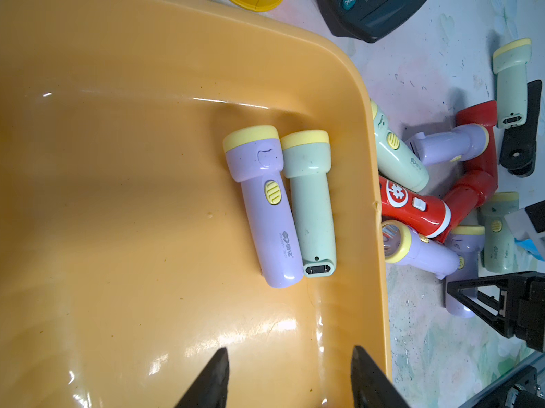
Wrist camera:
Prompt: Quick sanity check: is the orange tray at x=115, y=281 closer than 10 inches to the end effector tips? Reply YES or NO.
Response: YES

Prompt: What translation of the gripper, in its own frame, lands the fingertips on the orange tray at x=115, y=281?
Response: left by 5.0 inches, then down by 1.0 inches, then forward by 2.7 inches

